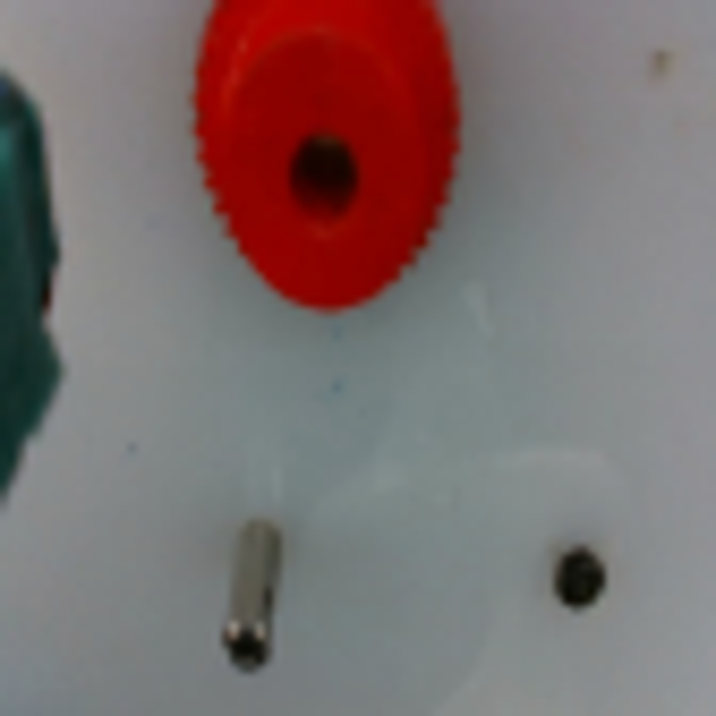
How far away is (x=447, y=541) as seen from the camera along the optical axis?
0.27 metres

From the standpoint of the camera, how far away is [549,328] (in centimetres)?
24.2

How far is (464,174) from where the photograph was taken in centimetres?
22.8

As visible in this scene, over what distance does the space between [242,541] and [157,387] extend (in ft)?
0.24

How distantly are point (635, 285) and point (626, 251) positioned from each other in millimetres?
14

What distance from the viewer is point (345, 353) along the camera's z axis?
25.0 centimetres

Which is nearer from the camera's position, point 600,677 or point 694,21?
point 694,21

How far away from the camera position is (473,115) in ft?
0.73

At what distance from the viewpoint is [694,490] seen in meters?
0.26

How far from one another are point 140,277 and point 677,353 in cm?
21.5

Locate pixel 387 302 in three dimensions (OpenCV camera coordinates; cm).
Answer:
(1.0, -2.1, 24.3)

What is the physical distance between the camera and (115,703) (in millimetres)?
318

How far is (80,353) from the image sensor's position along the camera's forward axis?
25.7 cm

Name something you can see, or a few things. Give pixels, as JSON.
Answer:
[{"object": "red gear", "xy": [328, 157]}]

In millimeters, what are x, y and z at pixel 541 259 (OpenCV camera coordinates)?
(67, -37, 235)

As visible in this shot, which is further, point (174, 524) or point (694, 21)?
point (174, 524)

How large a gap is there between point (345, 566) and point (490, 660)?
0.294ft
